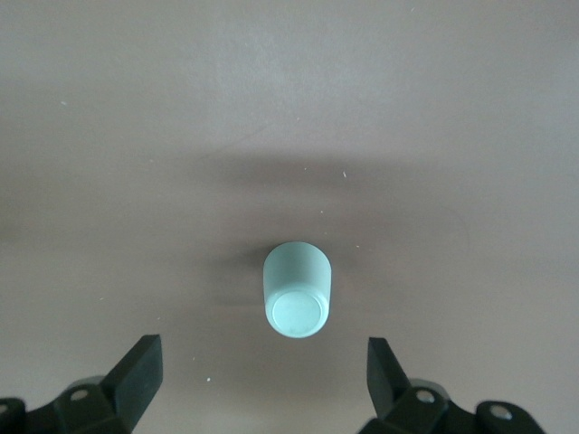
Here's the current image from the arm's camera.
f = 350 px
Q1. Side of the light blue cup with respect to the end effector: left or right? Answer in a sentence.
A1. The answer is right.

Q2. So how far away from us is the light blue cup in this picture in centimeters? Tell me briefly.
A2. About 32.6 cm from the camera.

